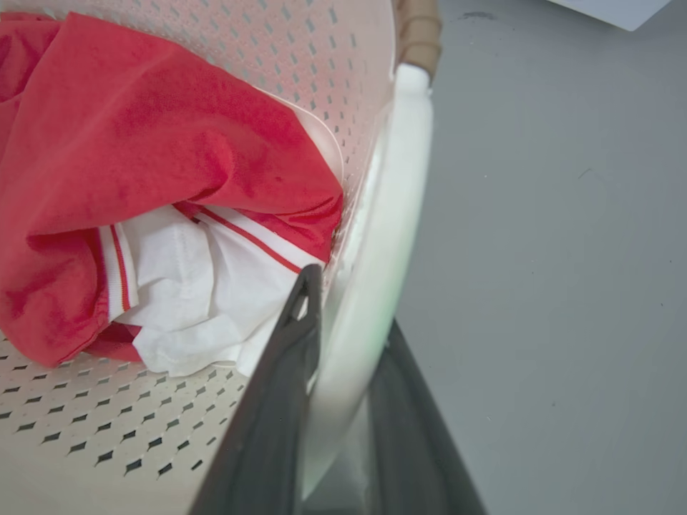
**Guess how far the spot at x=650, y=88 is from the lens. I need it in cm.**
43.3 centimetres

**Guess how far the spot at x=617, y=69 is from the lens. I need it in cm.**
43.5 centimetres

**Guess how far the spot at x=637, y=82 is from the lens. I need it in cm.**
43.4 centimetres

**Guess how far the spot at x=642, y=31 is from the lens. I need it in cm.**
43.7 centimetres

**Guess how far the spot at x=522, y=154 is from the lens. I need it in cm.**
43.2 centimetres

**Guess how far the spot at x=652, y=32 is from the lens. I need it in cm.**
43.6 centimetres

